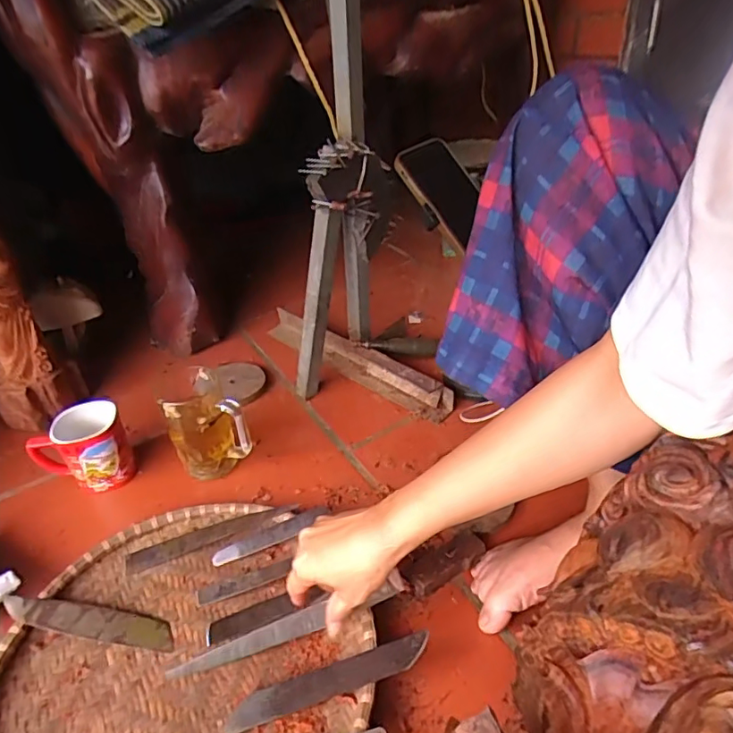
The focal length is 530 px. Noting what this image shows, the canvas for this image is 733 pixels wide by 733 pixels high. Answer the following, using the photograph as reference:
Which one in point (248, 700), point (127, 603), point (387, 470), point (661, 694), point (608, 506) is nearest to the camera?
point (661, 694)

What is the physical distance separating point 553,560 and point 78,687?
1.440 feet

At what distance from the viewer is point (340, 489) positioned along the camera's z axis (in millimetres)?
640

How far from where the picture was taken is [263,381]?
2.684 feet

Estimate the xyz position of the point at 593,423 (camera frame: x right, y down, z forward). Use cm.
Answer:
(15.7, 3.9, 37.1)

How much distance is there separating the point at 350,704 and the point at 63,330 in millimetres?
700

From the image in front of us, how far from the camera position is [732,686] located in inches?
8.99

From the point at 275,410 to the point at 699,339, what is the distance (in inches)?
23.30

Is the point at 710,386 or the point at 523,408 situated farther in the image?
the point at 523,408

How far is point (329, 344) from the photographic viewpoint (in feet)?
2.741

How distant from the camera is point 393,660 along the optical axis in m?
0.443

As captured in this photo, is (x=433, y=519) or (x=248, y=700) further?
(x=248, y=700)

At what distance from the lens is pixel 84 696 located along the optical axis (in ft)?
1.544

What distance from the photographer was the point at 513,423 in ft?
1.320

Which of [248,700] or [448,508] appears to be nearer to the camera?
[448,508]

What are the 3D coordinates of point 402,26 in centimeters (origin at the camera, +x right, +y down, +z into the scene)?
(5.4, -50.9, 80.1)

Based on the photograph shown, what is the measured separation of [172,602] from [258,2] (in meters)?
0.727

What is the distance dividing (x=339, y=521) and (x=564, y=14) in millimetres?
980

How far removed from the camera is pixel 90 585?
55.6 cm

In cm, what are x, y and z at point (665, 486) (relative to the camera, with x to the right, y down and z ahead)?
(17.9, 7.2, 32.0)

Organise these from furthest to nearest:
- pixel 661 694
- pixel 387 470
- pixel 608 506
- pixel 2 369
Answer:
pixel 2 369 > pixel 387 470 > pixel 608 506 > pixel 661 694

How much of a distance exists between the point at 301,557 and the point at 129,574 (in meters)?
0.249

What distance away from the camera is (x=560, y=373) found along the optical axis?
39.8 centimetres
